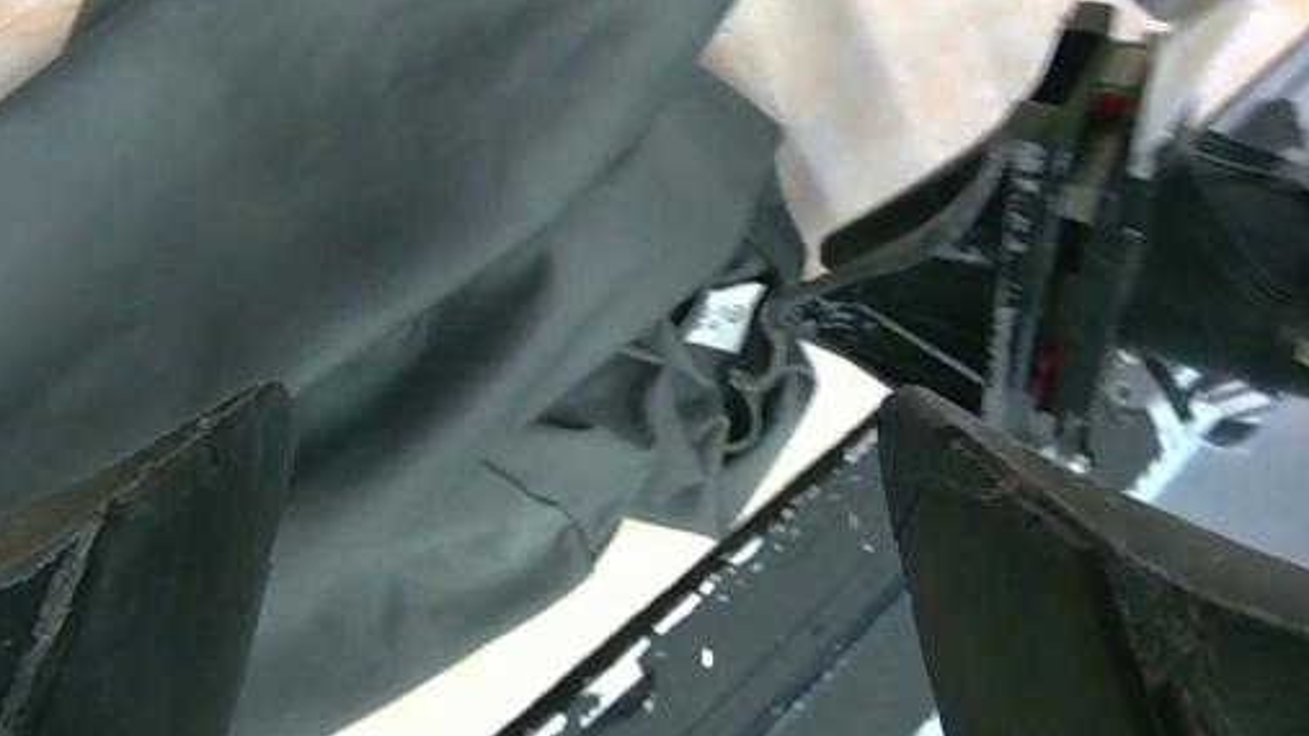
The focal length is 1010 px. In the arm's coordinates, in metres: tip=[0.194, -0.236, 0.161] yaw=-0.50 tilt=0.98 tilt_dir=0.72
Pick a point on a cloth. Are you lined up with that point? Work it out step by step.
Cloth: at (375, 140)
Where the gripper would land if lowered straight down: (394, 374)
Error right in the picture ≈ -0.004 m
Error up in the picture ≈ 0.056 m
Picture right, in the arm's axes = (cos(yaw), sin(yaw)) = (cos(-0.50), sin(-0.50)) = (0.878, -0.479)
Picture up, in the arm's axes = (-sin(yaw), cos(yaw)) = (0.479, 0.878)
Move = error right × picture right + error up × picture up = -0.004 × (0.878, -0.479) + 0.056 × (0.479, 0.878) = (0.023, 0.051) m
Goal = tip + move = (0.194, -0.236) + (0.023, 0.051) = (0.217, -0.185) m
Length of the move = √(0.023² + 0.051²) = 0.056 m
Lined up (within 0.02 m)? 0.056 ≥ 0.02, so no
